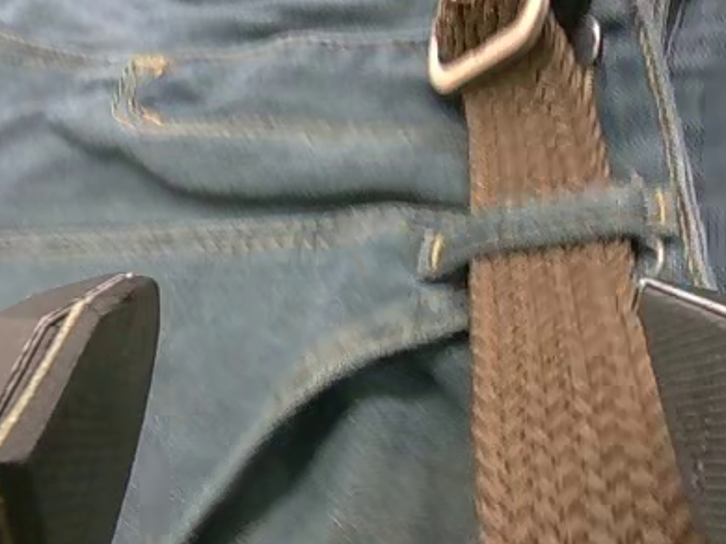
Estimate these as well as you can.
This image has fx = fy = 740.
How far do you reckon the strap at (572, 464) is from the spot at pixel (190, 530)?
8.0 cm
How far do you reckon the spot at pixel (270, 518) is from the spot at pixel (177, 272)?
8.8 cm
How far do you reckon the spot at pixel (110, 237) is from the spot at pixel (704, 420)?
18.6 cm
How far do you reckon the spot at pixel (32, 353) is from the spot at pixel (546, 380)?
9.4 cm
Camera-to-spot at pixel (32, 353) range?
7.1 cm
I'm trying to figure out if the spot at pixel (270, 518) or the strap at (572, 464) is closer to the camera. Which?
The strap at (572, 464)
